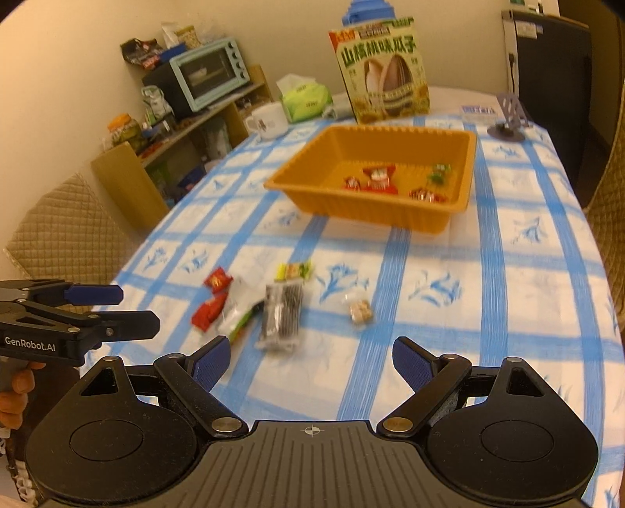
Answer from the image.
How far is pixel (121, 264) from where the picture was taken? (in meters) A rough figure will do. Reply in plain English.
Measured from the camera, pixel (121, 264) is 1.01 meters away.
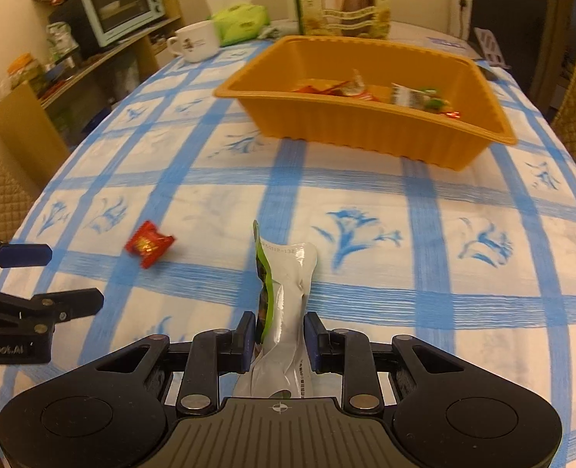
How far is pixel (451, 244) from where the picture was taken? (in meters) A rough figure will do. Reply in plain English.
Measured from the camera, pixel (451, 244) is 0.20 meters away.
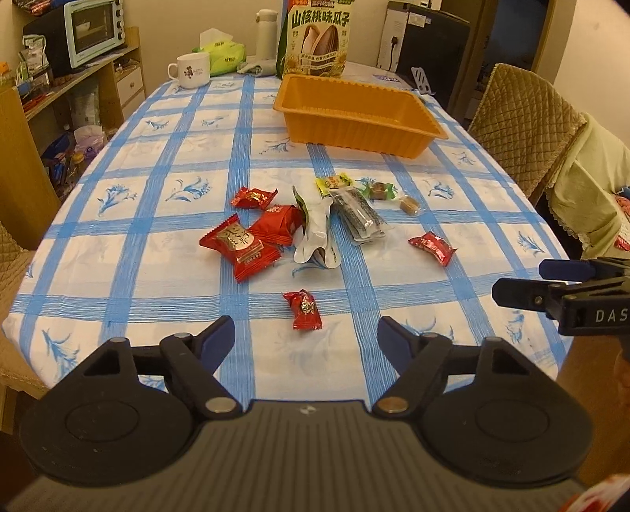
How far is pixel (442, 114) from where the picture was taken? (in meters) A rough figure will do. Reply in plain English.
Measured from the camera, pixel (442, 114) is 0.65 meters away.
